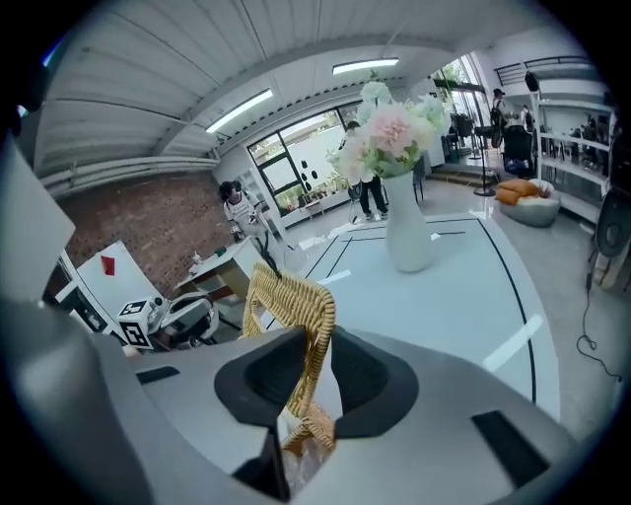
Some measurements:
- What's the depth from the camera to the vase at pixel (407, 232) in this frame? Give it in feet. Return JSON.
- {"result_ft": 0.8}
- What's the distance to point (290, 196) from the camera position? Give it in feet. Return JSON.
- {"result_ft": 13.6}
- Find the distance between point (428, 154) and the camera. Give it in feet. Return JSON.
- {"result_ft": 9.5}
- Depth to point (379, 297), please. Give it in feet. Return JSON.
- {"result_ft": 1.0}
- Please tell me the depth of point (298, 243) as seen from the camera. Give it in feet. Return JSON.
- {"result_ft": 10.2}
